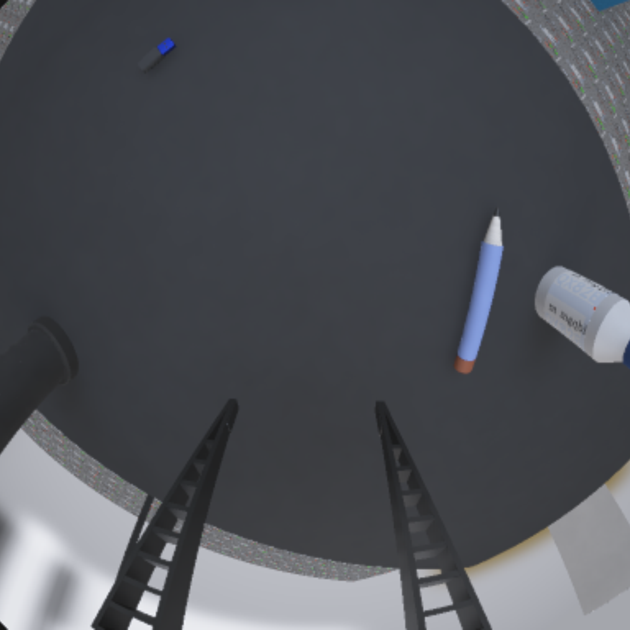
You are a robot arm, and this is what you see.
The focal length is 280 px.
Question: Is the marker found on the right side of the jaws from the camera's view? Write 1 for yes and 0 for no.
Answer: 1

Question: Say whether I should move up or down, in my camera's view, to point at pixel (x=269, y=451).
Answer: Down.

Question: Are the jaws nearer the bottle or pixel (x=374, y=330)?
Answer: Pixel (x=374, y=330).

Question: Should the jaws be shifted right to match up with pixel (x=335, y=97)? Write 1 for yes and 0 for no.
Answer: 1

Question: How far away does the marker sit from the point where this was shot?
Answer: Approximately 19.7 centimetres.

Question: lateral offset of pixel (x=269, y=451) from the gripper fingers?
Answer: 5.8 centimetres left.

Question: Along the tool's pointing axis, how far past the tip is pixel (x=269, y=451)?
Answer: Approximately 10.7 centimetres.

